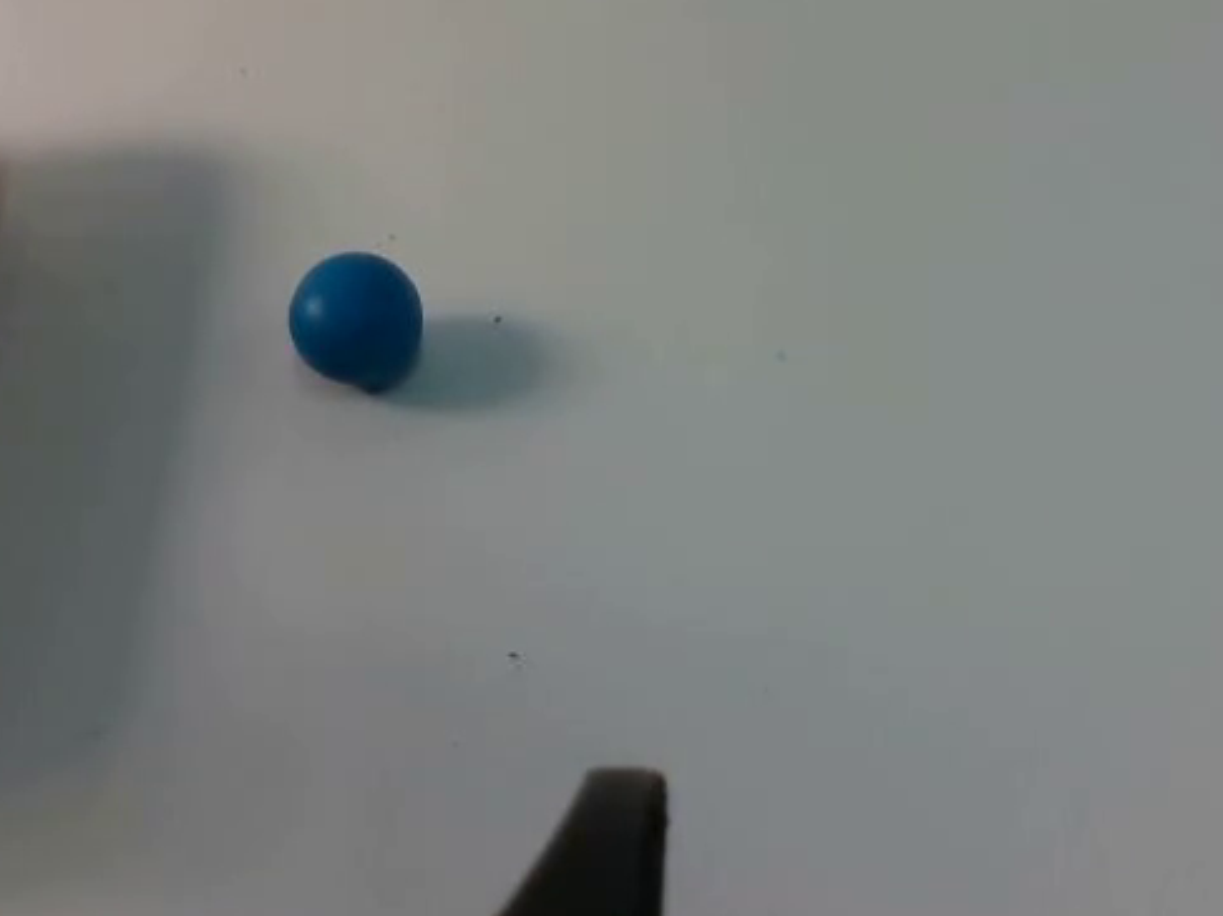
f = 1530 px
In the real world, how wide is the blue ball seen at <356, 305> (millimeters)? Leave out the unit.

41

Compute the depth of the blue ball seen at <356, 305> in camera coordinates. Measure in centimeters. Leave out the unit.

48.2

